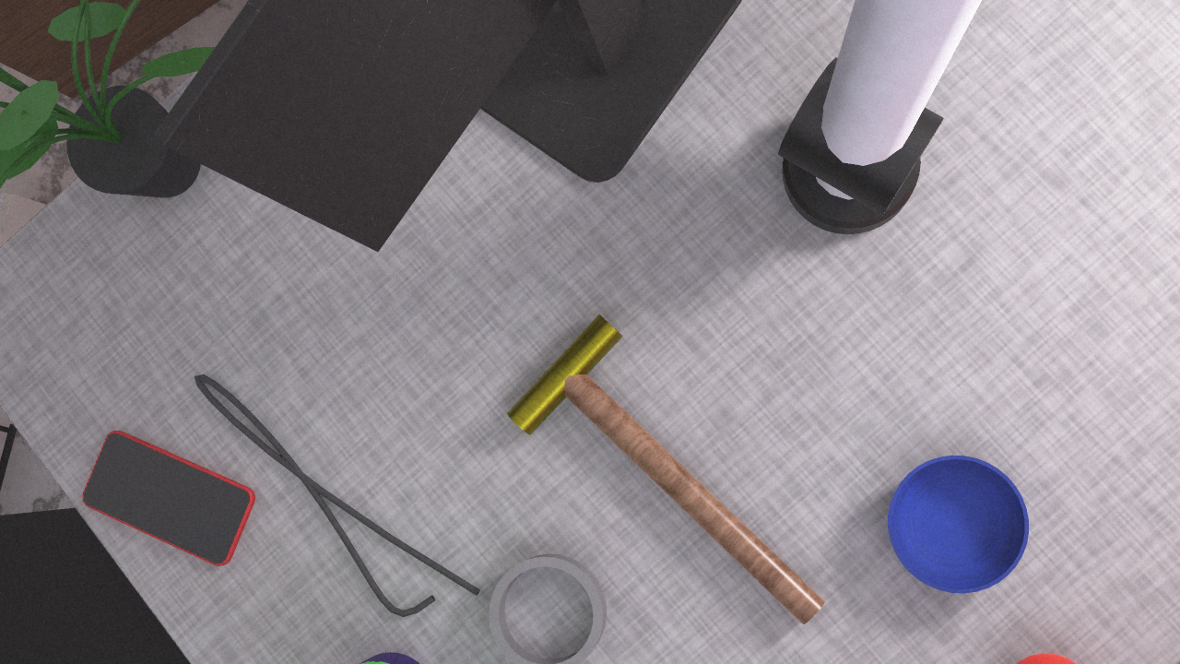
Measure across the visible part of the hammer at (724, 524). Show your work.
Actual size: about 28.1 cm
Edges: (552, 363), (817, 611)
Apparent size = sqrt((817 - 552)^2 + (611 - 363)^2) = 363 px
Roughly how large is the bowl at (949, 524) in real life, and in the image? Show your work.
Actual size: about 10.2 cm
Edges: (888, 524), (1028, 524)
Apparent size = 1028 - 888 = 140 px
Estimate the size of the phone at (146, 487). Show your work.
Actual size: about 14.5 cm
Edges: (94, 465), (242, 530)
Apparent size = sqrt((242 - 94)^2 + (530 - 465)^2) = 162 px
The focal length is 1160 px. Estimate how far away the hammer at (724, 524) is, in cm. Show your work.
Distance from the camera = focal length * actual size / apparent size = 1160 * 28.1 / 363 = 89.8 cm
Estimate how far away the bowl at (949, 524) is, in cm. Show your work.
Distance from the camera = focal length * actual size / apparent size = 1160 * 10.2 / 140 = 84.5 cm
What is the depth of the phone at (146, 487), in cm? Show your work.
Distance from the camera = focal length * actual size / apparent size = 1160 * 14.5 / 162 = 103.8 cm
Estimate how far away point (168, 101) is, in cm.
103.0
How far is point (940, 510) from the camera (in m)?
0.90
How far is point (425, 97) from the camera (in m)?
0.75
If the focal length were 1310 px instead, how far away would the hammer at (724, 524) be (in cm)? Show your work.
Distance from the camera = focal length * actual size / apparent size = 1310 * 28.1 / 363 = 101.4 cm
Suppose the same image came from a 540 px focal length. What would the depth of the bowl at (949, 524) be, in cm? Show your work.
Distance from the camera = focal length * actual size / apparent size = 540 * 10.2 / 140 = 39.3 cm
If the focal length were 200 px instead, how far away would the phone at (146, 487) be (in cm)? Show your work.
Distance from the camera = focal length * actual size / apparent size = 200 * 14.5 / 162 = 17.9 cm
